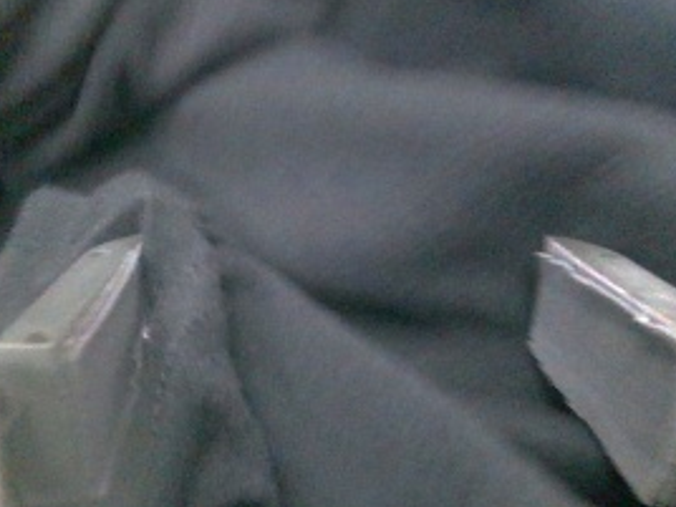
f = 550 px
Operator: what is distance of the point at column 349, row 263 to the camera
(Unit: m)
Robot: 0.095
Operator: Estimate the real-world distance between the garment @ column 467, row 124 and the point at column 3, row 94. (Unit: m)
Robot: 0.104
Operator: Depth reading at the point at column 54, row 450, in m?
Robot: 0.062
